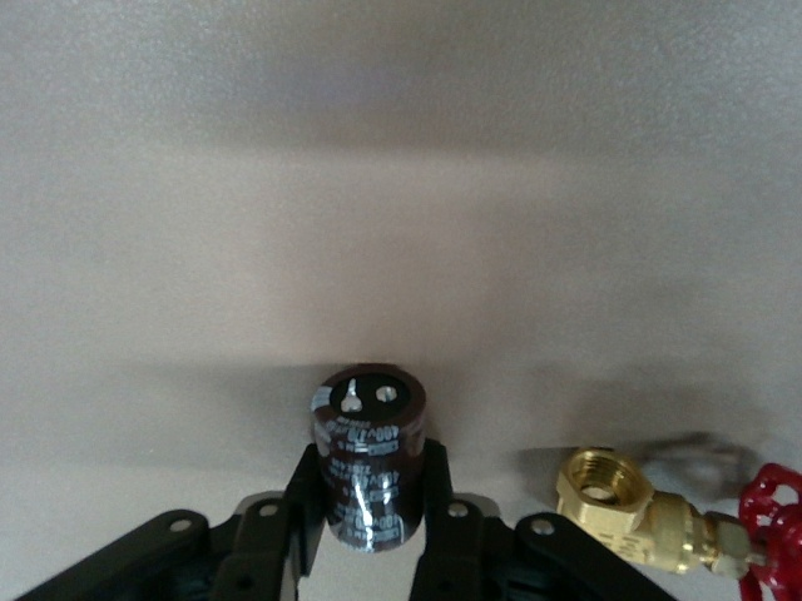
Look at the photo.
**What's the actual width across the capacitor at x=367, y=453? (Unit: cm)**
2.8

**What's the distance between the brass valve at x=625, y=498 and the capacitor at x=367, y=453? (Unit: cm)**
7.9

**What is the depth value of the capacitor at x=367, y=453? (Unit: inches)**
4.8

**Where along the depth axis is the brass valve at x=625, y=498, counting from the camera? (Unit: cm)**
14.1

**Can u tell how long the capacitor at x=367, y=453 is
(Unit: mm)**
52

